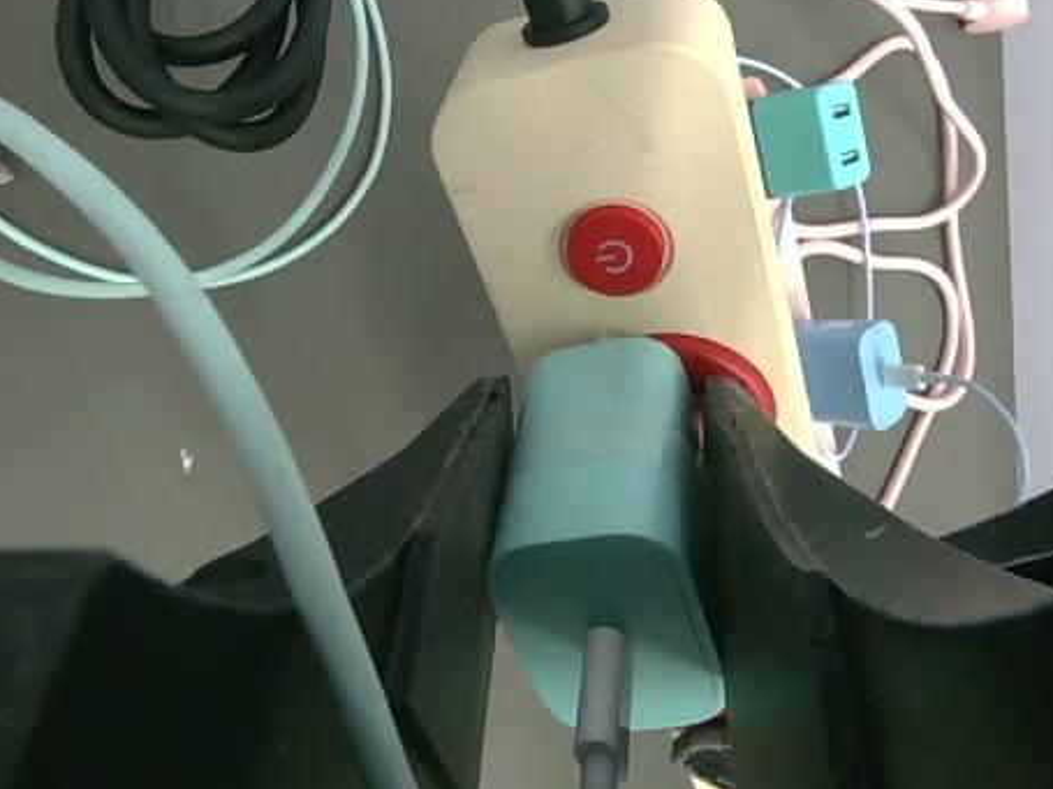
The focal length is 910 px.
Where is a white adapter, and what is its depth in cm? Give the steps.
Location: (595, 156)
Edge pixels: (479, 270), (764, 210)
Size in the image = √((764 − 479)² + (270 − 210)²) = 291 px
True size ≈ 4.4 cm
Depth = focal length × true size / size in the image = 910 × 4.4 / 291 = 13.8 cm
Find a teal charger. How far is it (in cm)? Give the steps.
Location: (591, 554)
Edge pixels: (495, 549), (690, 528)
Size in the image = √((690 − 495)² + (549 − 528)²) = 196 px
True size ≈ 2.5 cm
Depth = focal length × true size / size in the image = 910 × 2.5 / 196 = 11.6 cm
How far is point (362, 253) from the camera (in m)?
0.293
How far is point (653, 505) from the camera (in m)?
0.115
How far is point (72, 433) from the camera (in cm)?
23.7
